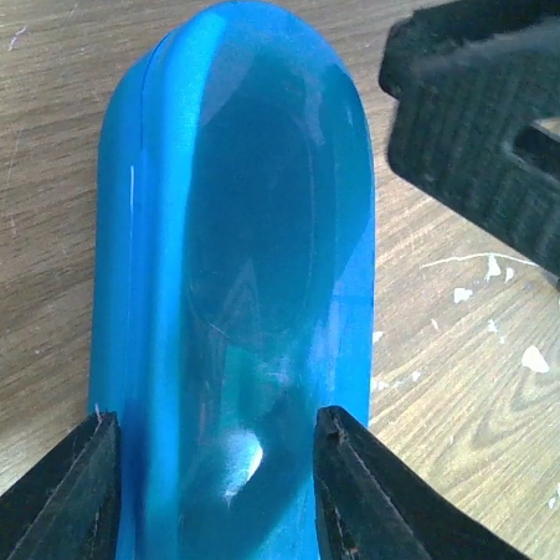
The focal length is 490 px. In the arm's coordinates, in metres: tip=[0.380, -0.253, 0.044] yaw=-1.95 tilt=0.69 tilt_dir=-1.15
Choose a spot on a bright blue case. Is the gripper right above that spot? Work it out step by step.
Bright blue case: pixel (235, 225)
Where the gripper would land: (216, 441)
Error right in the picture: about 0.002 m
Error up in the picture: about 0.042 m
Picture right, in the arm's axes = (cos(yaw), sin(yaw)) = (cos(-1.95), sin(-1.95)) = (-0.370, -0.929)
Picture up, in the arm's axes = (-sin(yaw), cos(yaw)) = (0.929, -0.370)
Move = error right * picture right + error up * picture up = 0.002 * (-0.370, -0.929) + 0.042 * (0.929, -0.370) = (0.038, -0.017) m
Goal = tip + move = (0.380, -0.253) + (0.038, -0.017) = (0.418, -0.270) m
Distance to move = sqrt(0.038^2 + (-0.017)^2) = 0.042 m
Lined up (within 0.02 m)? 0.042 >= 0.02, so no
